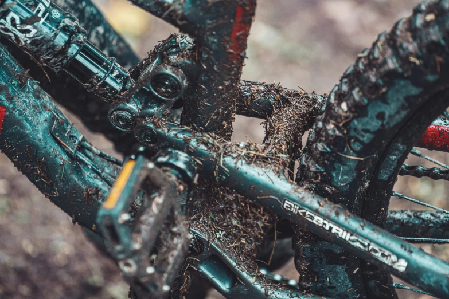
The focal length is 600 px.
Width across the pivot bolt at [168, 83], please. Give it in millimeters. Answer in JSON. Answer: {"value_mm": 25}
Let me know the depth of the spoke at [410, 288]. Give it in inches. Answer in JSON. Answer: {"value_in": 18.0}
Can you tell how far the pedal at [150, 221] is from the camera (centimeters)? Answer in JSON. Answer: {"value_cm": 35.2}
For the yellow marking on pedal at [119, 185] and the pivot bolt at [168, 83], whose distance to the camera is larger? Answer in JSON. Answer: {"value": "pivot bolt"}
